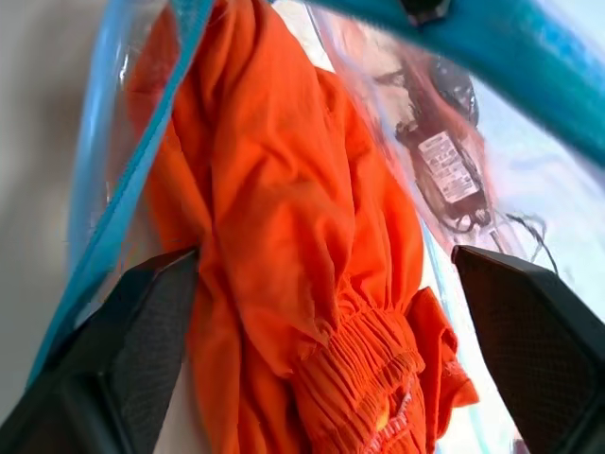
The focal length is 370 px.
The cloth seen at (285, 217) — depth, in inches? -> roughly 4.2 in
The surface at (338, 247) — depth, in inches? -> roughly 4.5 in
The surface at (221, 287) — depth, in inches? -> roughly 4.0 in
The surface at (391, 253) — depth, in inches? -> roughly 6.1 in
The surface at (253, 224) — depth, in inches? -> roughly 4.1 in
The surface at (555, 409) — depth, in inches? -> roughly 2.6 in
